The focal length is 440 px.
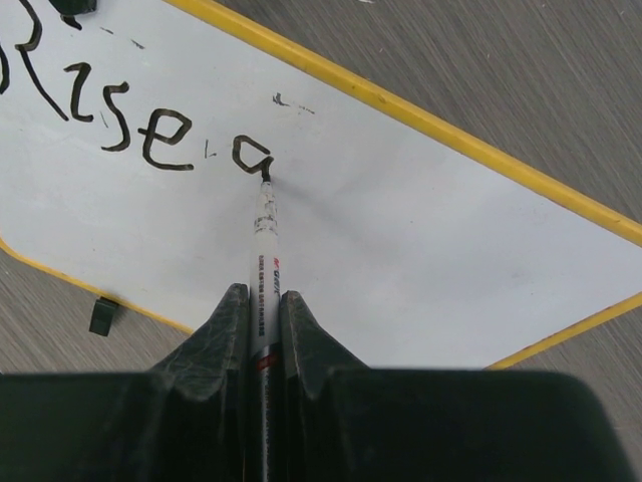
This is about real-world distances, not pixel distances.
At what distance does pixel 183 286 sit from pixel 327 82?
0.510 feet

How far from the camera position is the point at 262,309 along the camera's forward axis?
12.9 centimetres

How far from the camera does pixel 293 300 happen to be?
0.426 feet

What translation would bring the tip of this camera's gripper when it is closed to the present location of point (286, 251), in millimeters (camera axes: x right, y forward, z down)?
(2, 63, -15)

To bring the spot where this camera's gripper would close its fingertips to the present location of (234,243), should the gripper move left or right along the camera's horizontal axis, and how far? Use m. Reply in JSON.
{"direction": "left", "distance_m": 0.025}

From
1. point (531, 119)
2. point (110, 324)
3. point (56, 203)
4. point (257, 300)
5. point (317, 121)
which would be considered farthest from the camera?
point (531, 119)

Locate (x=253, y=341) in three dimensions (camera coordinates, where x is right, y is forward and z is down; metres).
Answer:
(-0.019, 0.121, 0.029)

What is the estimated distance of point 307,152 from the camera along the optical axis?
0.166m

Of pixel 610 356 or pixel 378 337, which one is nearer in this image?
pixel 378 337

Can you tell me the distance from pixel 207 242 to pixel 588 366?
1.140 feet

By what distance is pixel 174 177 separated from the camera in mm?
187

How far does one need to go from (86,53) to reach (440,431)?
0.171m

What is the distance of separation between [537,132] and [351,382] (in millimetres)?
388

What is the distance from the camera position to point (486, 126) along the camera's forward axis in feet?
1.188

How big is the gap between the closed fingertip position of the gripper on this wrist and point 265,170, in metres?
0.057

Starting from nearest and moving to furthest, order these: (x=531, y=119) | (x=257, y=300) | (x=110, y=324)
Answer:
(x=257, y=300), (x=110, y=324), (x=531, y=119)

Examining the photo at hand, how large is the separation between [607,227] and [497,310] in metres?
0.062

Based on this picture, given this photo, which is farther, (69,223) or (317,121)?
(69,223)

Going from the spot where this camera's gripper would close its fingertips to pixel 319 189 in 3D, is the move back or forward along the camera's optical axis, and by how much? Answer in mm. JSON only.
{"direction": "forward", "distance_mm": 31}

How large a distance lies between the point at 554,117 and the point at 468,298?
240mm

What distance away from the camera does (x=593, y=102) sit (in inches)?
15.00

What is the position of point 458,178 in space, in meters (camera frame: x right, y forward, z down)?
(0.050, 0.164, -0.023)

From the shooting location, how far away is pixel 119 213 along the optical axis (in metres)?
0.212

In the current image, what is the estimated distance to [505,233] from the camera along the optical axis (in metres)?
0.179

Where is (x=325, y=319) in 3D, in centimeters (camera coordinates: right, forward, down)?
(0.2, 24.6, 4.4)

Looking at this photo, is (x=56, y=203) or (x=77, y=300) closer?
(x=56, y=203)

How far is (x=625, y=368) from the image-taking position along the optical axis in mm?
396
